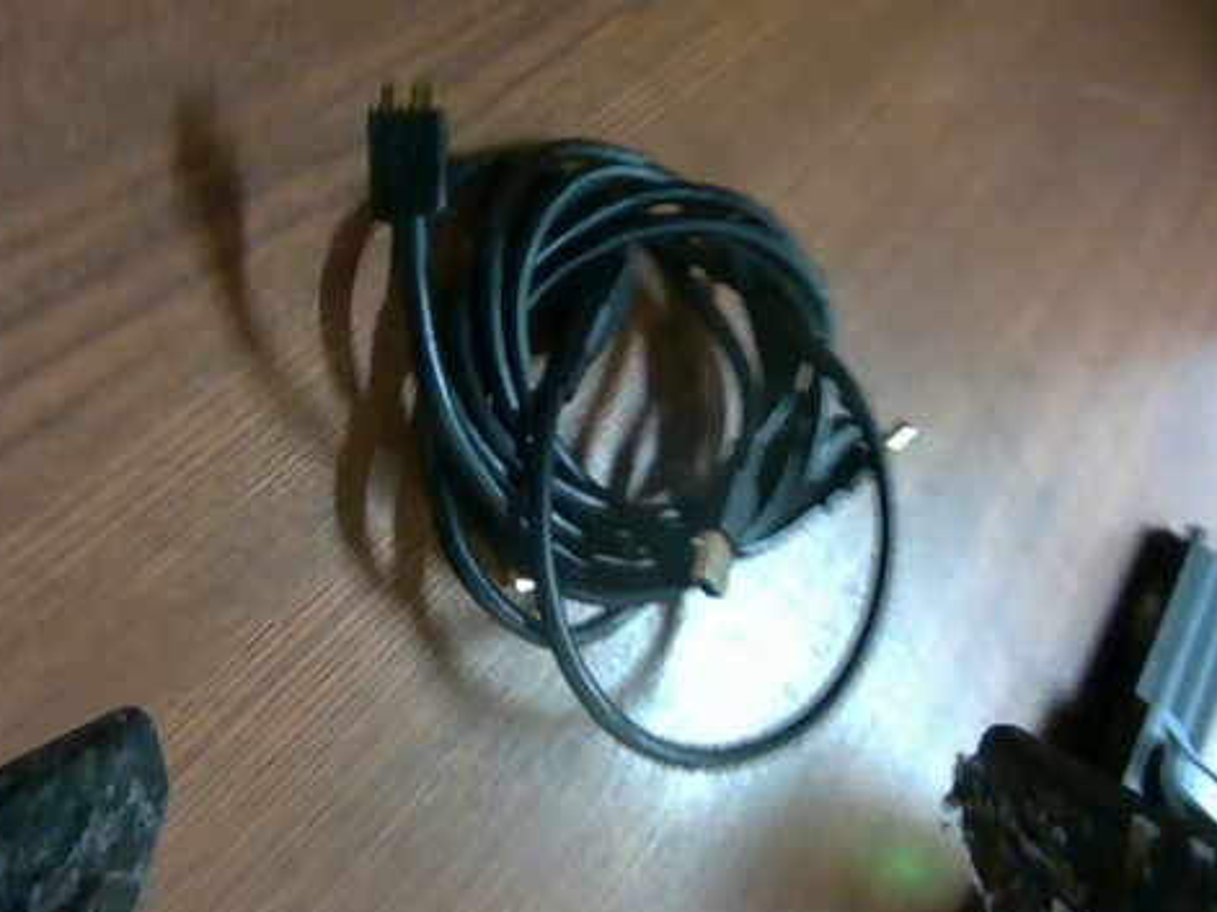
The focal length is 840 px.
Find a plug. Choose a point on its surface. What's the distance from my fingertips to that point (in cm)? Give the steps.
Where the fingertips would meet: at (574, 763), depth ~ 9.5 cm
Plug: at (406, 117), depth ~ 16.4 cm
Ahead = object depth - fingertip depth = 16.4 - 9.5 = 6.9 cm
Right of the fingertips ~ -3.4 cm
Down from the fingertips ~ -10.2 cm
Straight-line distance = sqrt(ahead**2 + right**2 + down**2) = sqrt(6.9**2 + (-3.4)**2 + (-10.2)**2) = 12.8 cm
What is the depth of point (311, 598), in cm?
18.6
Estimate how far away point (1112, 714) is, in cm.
34.5
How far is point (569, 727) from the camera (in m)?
0.217
